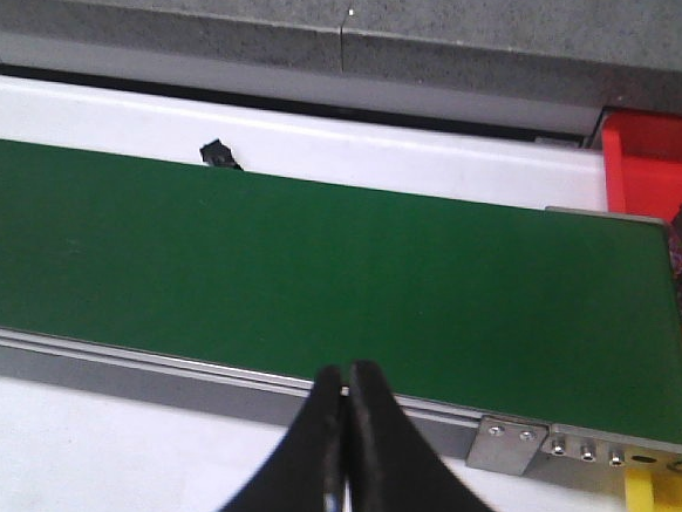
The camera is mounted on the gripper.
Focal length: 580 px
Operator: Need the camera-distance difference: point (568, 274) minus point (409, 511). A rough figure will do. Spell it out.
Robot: Twenty-eight centimetres
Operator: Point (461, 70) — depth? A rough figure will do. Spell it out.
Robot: Forty-six centimetres
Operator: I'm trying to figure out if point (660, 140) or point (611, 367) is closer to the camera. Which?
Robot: Point (611, 367)
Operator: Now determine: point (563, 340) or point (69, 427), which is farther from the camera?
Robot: Point (69, 427)
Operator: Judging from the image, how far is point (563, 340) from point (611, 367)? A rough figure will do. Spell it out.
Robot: Three centimetres
